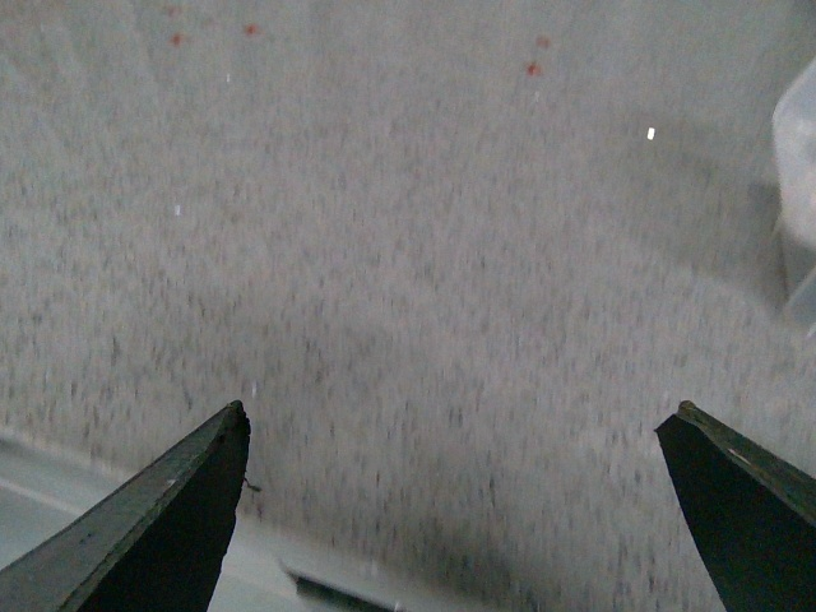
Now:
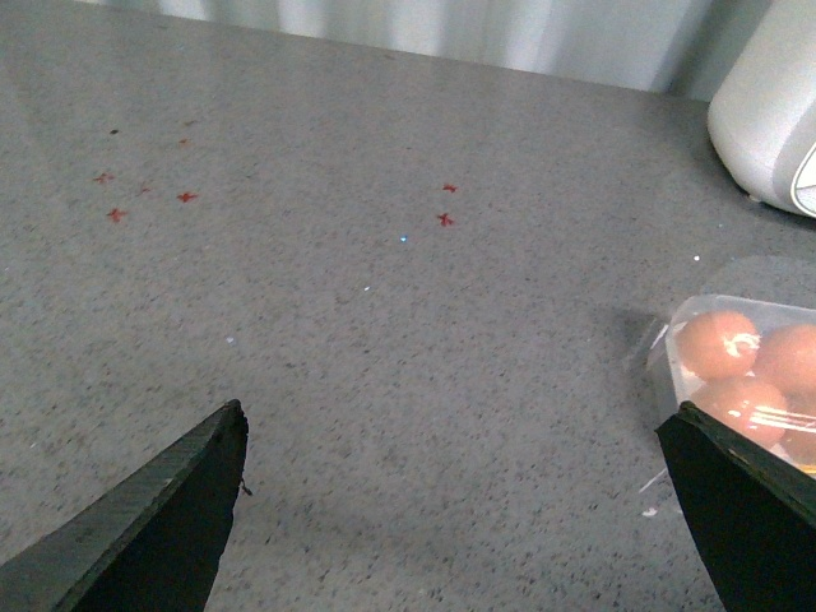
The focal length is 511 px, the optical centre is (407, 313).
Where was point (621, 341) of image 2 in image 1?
[748, 188]
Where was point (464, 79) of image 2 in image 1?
out of view
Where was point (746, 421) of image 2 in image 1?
out of view
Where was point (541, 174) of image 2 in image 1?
[667, 27]
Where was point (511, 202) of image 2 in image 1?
[625, 48]
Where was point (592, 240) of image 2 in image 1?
[723, 90]
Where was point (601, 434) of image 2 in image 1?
[705, 273]
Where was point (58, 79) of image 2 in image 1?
out of view
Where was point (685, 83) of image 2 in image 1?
out of view
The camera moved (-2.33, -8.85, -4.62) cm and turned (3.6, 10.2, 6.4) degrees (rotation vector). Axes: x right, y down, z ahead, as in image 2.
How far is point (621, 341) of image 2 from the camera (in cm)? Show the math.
Match in image 1: (748, 188)
Lens distortion: small
With the camera's turn undone = (748, 188) rotated by (-3.6, -10.2, -6.4) degrees = (614, 203)
Disparity in y = 203 - 341 = -138 px
Pixels from centre = 203 - 313 = -110 px
Depth = (focal length * move down - pixels from centre * move ahead) / disparity = (511 * (-8.85) - (-110) * (-4.62)) / (-138) = (-4522.35 - 508.2) / (-138) = -5030.55 / (-138) = 36.5 cm
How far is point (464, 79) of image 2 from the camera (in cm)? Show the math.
Match in image 1: out of view, so can't triangulate
Depth ~ 64.9 cm
